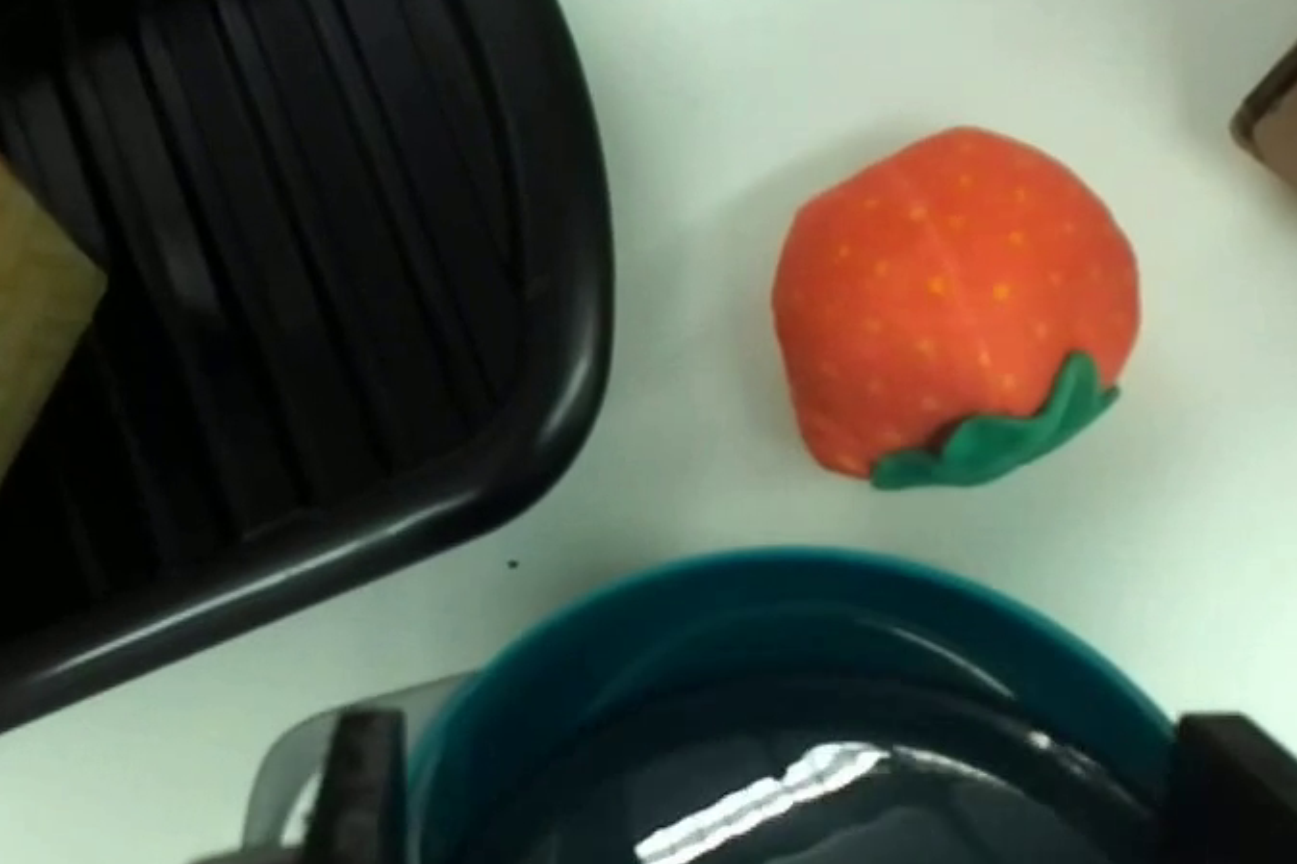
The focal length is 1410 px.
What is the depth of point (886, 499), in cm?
25.1
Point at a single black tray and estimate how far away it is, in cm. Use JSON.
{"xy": [270, 206], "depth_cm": 27.4}
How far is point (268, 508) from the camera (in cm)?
27.4
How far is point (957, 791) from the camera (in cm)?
17.3
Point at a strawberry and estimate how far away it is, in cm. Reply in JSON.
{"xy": [953, 314], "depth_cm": 20.4}
